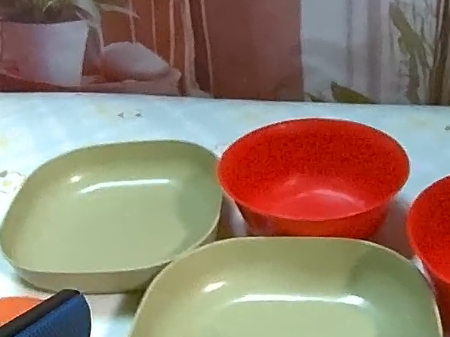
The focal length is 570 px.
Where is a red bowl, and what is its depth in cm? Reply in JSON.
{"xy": [314, 176], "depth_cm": 39.3}
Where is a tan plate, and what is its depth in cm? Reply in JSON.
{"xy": [100, 217], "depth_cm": 38.3}
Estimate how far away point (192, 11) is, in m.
0.614
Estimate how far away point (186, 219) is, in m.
0.373
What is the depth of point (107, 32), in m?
0.649
